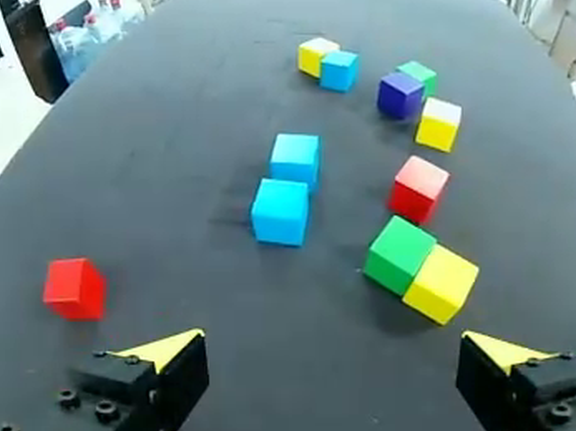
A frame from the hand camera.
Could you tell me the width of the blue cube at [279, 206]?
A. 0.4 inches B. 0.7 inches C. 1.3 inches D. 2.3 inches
C

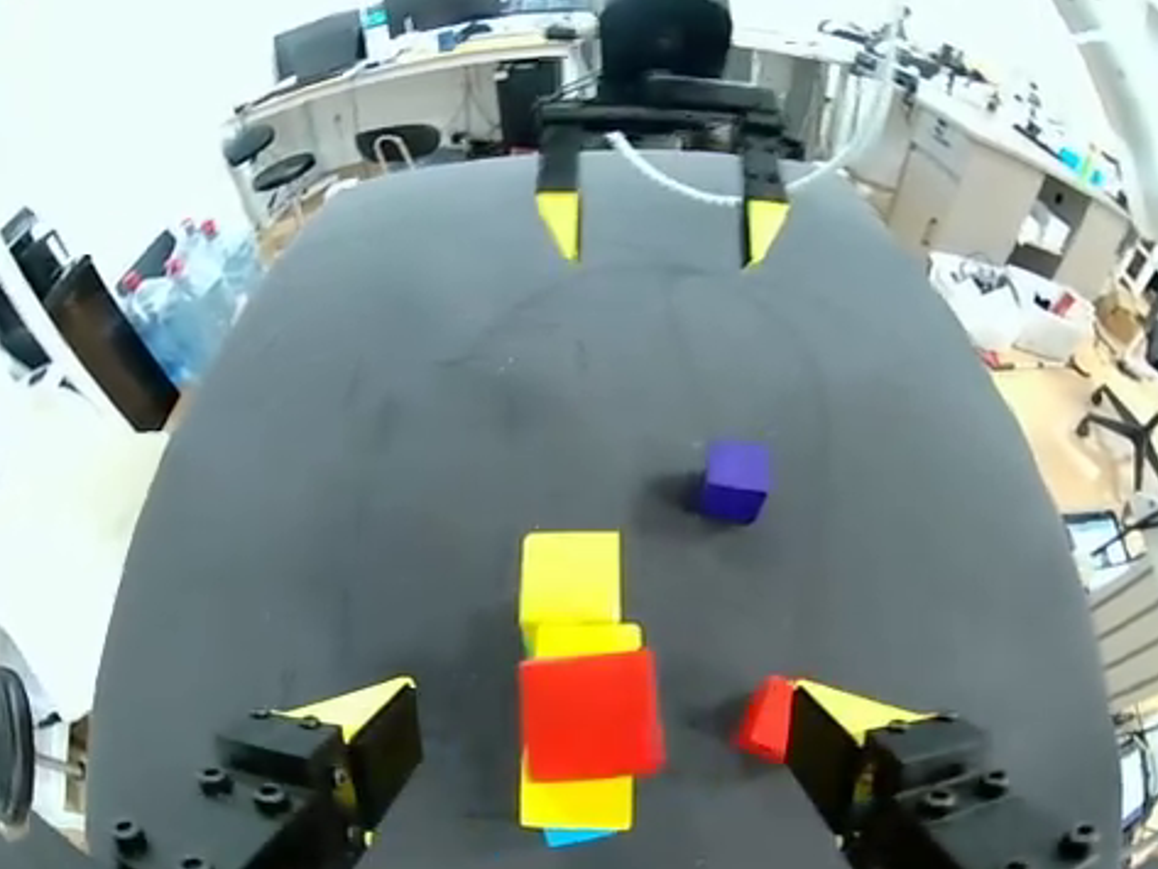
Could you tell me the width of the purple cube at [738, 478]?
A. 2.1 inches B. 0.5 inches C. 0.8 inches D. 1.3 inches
D

